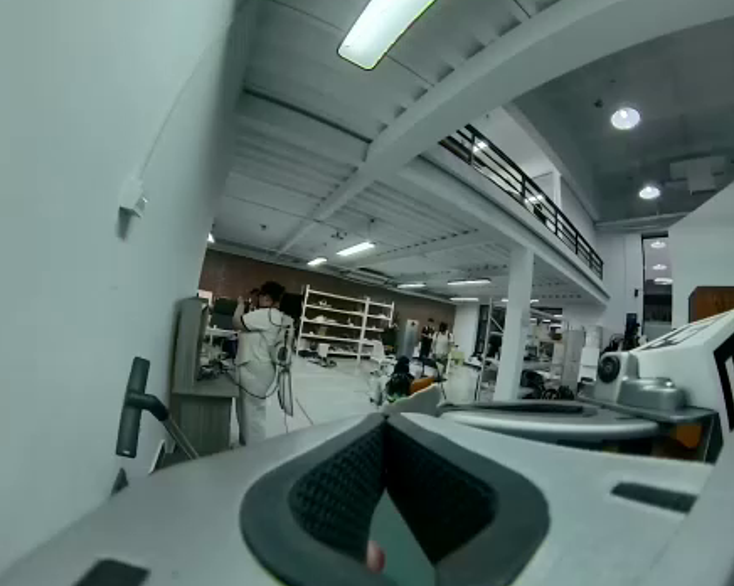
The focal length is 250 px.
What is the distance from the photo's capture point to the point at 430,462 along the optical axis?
7.4cm

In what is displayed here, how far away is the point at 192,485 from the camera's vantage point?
0.053 metres

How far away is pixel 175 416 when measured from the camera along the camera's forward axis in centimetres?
110.5

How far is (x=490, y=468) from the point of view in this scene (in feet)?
0.192

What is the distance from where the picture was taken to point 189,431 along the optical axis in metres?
1.136

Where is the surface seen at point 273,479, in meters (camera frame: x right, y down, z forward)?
(-0.028, 0.054, 0.062)

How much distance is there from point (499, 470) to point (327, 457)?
0.169ft

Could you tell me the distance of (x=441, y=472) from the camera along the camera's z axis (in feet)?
0.228

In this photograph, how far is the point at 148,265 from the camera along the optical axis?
732 mm

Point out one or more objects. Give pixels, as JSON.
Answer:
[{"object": "wand", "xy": [135, 408]}]

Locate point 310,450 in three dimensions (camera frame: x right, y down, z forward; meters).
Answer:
(-0.019, 0.051, 0.074)

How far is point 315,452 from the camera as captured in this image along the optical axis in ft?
0.243

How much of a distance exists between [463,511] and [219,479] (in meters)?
0.072
